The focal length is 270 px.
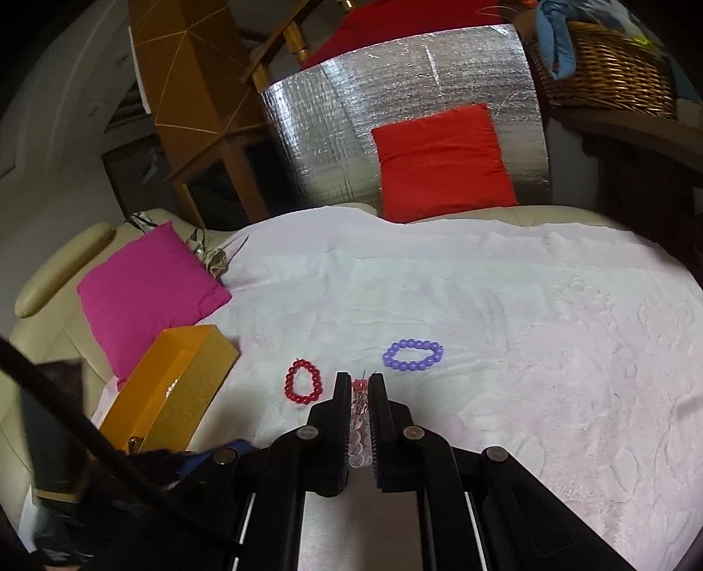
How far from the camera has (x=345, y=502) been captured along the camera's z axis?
0.583 feet

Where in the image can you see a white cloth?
[505,308]

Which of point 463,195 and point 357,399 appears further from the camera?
point 463,195

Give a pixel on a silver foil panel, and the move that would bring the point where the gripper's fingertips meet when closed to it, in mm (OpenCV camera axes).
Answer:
(396, 119), offset (139, -696, 633)

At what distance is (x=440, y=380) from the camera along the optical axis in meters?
0.244

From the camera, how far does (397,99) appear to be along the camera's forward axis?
708 mm

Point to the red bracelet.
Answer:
(303,381)

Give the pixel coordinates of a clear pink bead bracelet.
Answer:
(358, 422)

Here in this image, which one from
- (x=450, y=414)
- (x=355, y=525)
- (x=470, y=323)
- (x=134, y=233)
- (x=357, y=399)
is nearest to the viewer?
(x=357, y=399)

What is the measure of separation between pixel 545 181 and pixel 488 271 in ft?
2.355

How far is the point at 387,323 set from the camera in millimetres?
339

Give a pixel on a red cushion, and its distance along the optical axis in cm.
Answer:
[444, 158], 67.8 cm

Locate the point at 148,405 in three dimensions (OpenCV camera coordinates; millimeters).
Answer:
(-382, 178, 366)

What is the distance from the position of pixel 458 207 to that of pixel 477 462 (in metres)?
0.724

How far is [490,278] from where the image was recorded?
341 mm

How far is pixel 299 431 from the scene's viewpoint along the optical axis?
0.079 metres

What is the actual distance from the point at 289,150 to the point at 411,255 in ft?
2.690

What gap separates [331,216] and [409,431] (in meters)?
0.646

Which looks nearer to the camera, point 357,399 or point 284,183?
point 357,399

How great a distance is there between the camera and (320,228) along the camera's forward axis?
63.1 cm

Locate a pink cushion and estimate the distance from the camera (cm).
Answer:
(145, 290), 52.0 cm

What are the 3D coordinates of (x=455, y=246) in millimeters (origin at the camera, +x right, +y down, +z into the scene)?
(177, -111, 446)

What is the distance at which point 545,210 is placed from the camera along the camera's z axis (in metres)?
0.510
